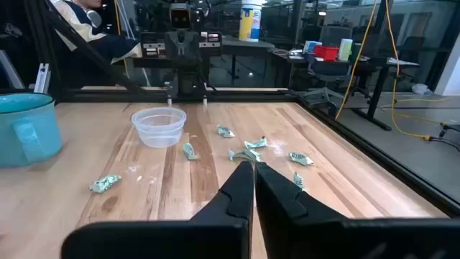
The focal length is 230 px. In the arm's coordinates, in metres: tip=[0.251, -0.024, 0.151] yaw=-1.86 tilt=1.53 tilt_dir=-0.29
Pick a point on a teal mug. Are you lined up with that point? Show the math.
Teal mug: at (31, 140)
Spot straight below the gripper: below the image
Gap right in the image ≈ -0.319 m
Gap up in the image ≈ 0.230 m
Image right, in the arm's axes = (cos(yaw), sin(yaw)) = (cos(-1.86), sin(-1.86)) = (-0.285, -0.958)
Image up, in the arm's axes = (-sin(yaw), cos(yaw)) = (0.958, -0.285)
Move = gap right × image right + gap up × image up = -0.319 × (-0.285, -0.958) + 0.230 × (0.958, -0.285) = (0.311, 0.240) m
New position = tip + move = (0.251, -0.024) + (0.311, 0.240) = (0.562, 0.216) m
Length of the move = √(0.311² + 0.240²) = 0.393 m
Lined up (within 0.02 m)? 0.393 ≥ 0.02, so no
